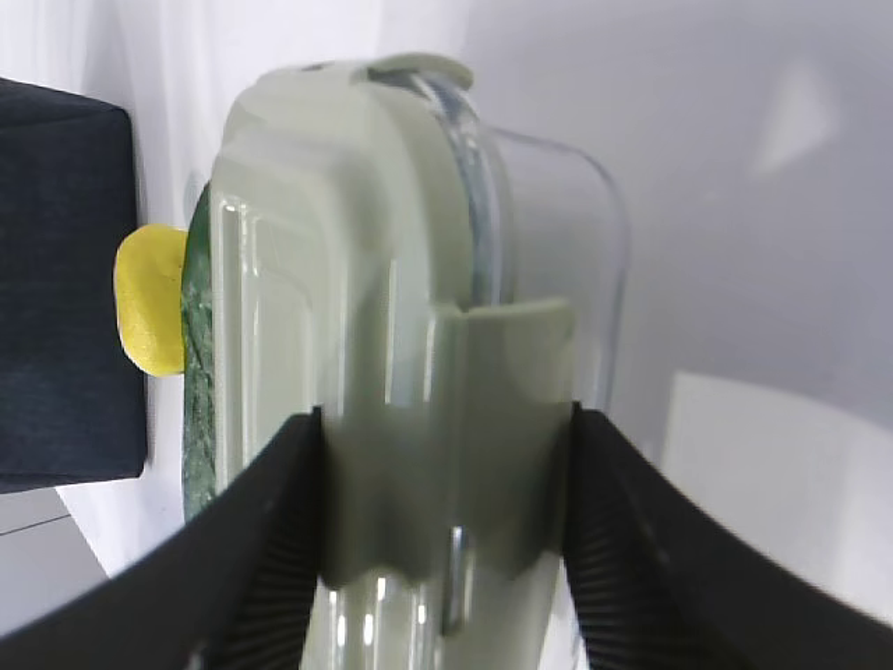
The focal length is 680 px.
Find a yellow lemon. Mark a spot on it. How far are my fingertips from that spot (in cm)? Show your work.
Where the fingertips would meet: at (442, 453), depth: about 12.1 cm
Yellow lemon: at (154, 250), depth: about 30.4 cm
Forward = object depth - fingertip depth = 30.4 - 12.1 = 18.3 cm
Right of the fingertips: about -12.9 cm
Down from the fingertips: about -5.2 cm
Total distance = sqrt(forward^2 + right^2 + down^2) = sqrt(18.3^2 + (-12.9)^2 + (-5.2)^2) = 23.0 cm
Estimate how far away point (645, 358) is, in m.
0.150
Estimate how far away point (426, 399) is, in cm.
9.7
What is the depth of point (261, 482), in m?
0.091
